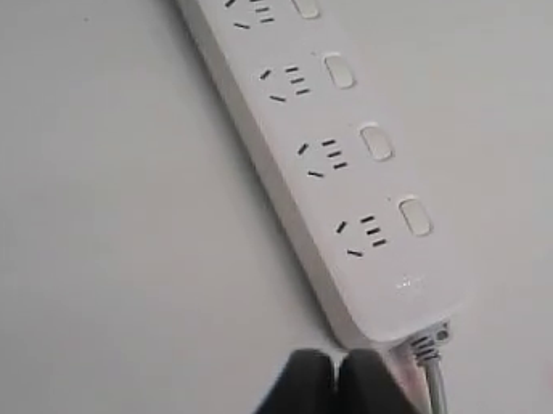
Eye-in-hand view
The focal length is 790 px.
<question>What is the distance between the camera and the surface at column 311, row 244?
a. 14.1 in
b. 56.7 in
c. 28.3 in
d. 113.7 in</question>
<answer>a</answer>
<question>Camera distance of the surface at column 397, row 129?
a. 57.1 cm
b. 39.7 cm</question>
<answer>b</answer>
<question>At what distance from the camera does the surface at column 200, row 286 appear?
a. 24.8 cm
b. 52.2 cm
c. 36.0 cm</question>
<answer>c</answer>
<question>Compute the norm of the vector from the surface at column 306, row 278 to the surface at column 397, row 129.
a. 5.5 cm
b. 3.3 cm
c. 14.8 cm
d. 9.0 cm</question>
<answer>d</answer>
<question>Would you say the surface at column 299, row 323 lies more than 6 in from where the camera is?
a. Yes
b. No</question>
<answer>a</answer>
